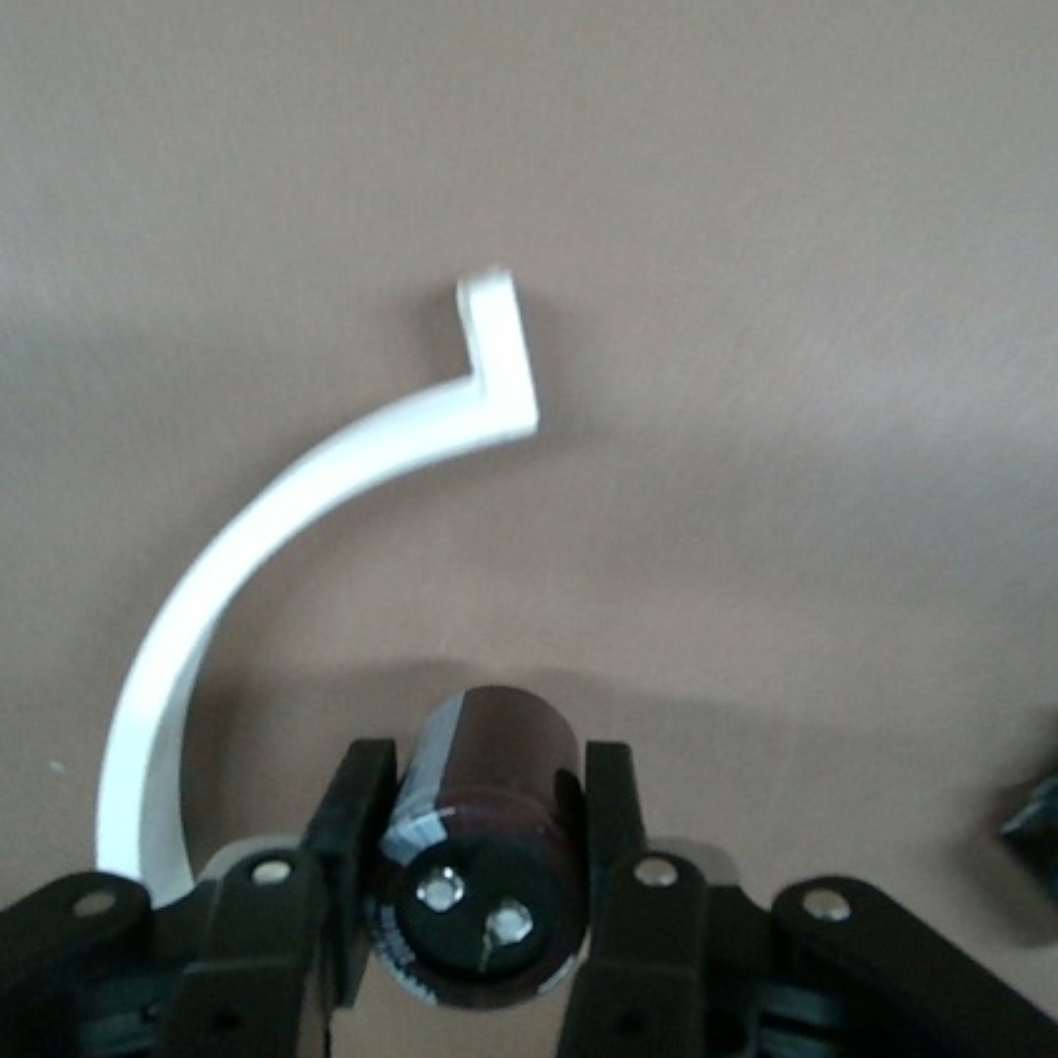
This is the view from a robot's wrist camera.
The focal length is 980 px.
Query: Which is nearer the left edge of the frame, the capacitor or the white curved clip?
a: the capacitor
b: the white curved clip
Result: b
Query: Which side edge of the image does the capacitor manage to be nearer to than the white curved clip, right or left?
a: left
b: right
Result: b
